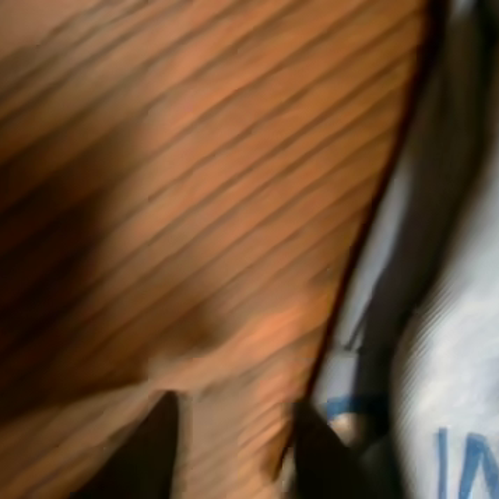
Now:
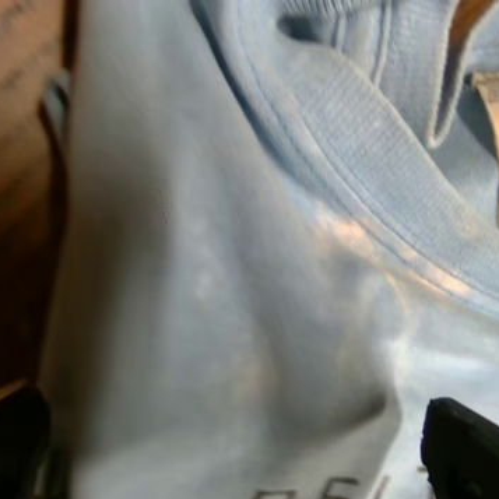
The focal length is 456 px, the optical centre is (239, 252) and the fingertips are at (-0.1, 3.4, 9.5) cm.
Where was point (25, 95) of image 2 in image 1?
out of view
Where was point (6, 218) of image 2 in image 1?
[374, 97]
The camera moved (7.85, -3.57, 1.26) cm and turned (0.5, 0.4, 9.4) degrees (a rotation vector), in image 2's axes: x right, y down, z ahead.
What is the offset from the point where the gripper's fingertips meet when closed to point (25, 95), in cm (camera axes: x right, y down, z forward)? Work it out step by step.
Same point in image 1: out of view, so can't triangulate
Depth by eye ≈ 9.6 cm
Right of the camera = (x - centre x) * depth / focal length = (25 - 239) * 9.6 / 456 = -4.5 cm
Down from the camera = (y - centre y) * depth / focal length = (95 - 252) * 9.6 / 456 = -3.3 cm
Offset = (right, down, depth) - fingertips = (-4.5, -3.3, 9.6) - (-0.1, 3.4, 9.5) = (-4.4, -6.7, 0.1) cm
Between the fingers? no
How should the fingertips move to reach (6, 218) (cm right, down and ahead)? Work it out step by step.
Same point in image 1: (374, 97)
Lens distortion: small
With the camera's turn undone = (374, 97) rotated by (-0.5, -0.4, -9.4) degrees = (344, 82)
Disparity in x = 344 - 6 = 338 px
Pixels from centre = 344 - 239 = 105 px
Depth = (focal length * move right - pixels from centre * move ahead) / disparity = (456 * 7.85 - 105 * 1.26) / 338 = (3579.6 - 132.3) / 338 = 3447.3 / 338 = 10.2 cm
Right of the camera = (x - centre x) * depth / focal length = (6 - 239) * 10.2 / 456 = -5.2 cm
Down from the camera = (y - centre y) * depth / focal length = (218 - 252) * 10.2 / 456 = -0.8 cm
Offset = (right, down, depth) - fingertips = (-5.2, -0.8, 10.2) - (-0.1, 3.4, 9.5) = (-5.1, -4.2, 0.7) cm
Between the fingers? no
